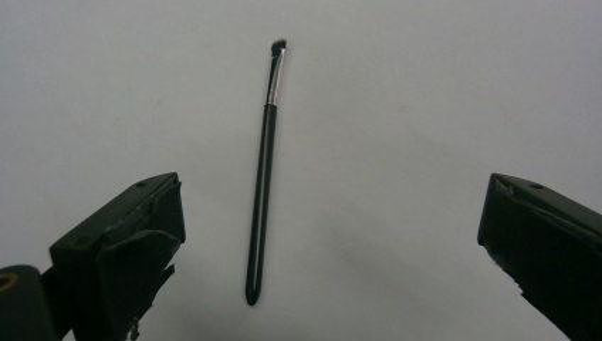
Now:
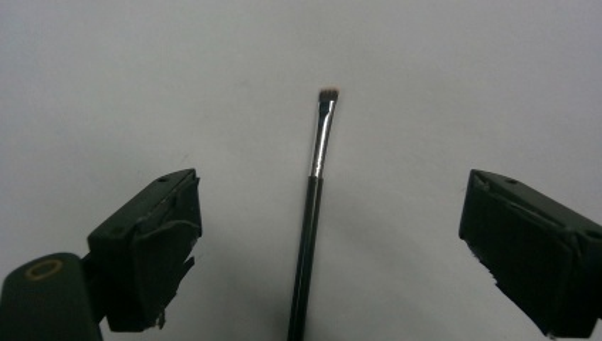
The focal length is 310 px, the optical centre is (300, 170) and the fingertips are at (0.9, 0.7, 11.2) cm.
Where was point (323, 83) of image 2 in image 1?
[275, 37]
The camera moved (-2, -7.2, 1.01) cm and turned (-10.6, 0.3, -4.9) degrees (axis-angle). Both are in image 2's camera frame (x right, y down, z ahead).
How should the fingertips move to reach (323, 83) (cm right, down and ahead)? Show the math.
In image 1: (275, 37)
Lens distortion: small
Corrected for the turn = (275, 37) rotated by (10.6, -0.3, 4.9) degrees = (286, -40)
Shift in y = -40 − 83 = -123 px
Pixels from centre = -40 − 170 = -210 px
Depth = (focal length × move down − pixels from centre × move ahead) / shift = (310 × (-7.2) − (-210) × 1.01) / (-123) = (-2232 − (-212.1)) / (-123) = -2019.9 / (-123) = 16.4 cm
Right of the camera = (x − centre x) × depth / focal length = (323 − 300) × 16.4 / 310 = 1.2 cm
Down from the camera = (y − centre y) × depth / focal length = (83 − 170) × 16.4 / 310 = -4.6 cm
From the fingertips = (right, down, depth) − fingertips = (1.2, -4.6, 16.4) − (0.9, 0.7, 11.2) = (0.3, -5.3, 5.2) cm
Between the fingers? no
